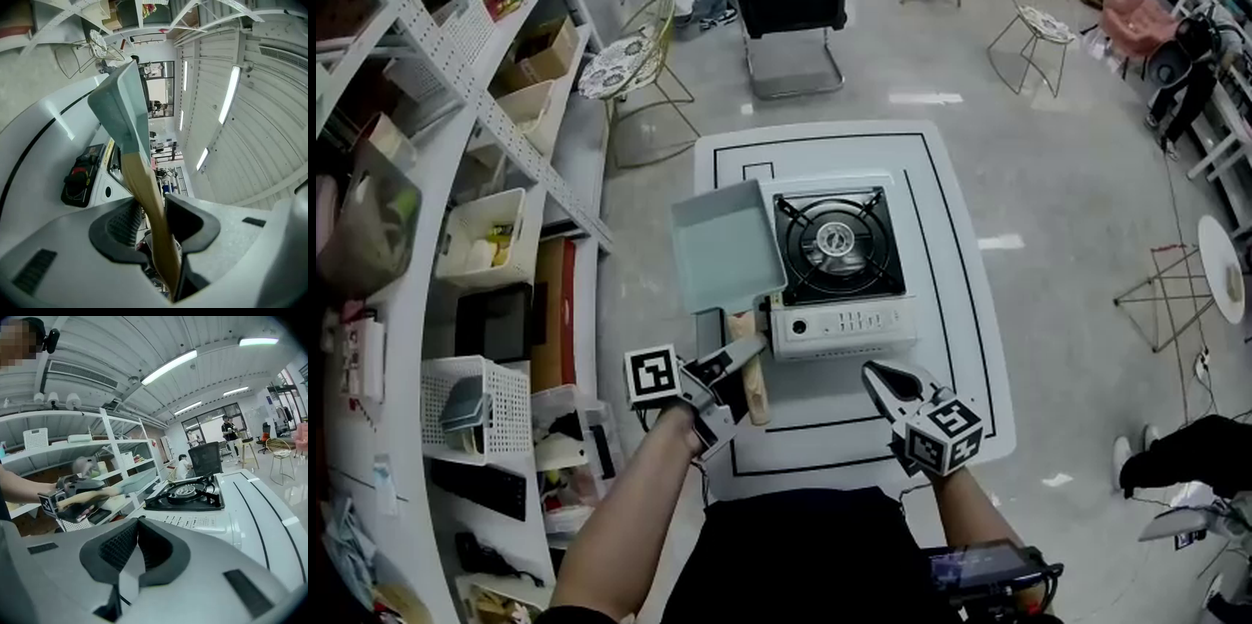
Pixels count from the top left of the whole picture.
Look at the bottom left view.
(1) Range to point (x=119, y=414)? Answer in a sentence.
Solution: Measured from the camera, point (x=119, y=414) is 211.8 cm away.
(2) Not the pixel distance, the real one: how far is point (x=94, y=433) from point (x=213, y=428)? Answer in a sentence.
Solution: The vector from point (x=94, y=433) to point (x=213, y=428) has a length of 562.5 cm.
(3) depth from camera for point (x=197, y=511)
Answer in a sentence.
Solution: The z-distance from the camera to point (x=197, y=511) is 18.1 cm.
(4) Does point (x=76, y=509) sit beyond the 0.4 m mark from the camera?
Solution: No.
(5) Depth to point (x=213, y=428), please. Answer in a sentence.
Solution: The range from the camera to point (x=213, y=428) is 451.0 cm.
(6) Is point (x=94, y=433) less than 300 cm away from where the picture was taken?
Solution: Yes.
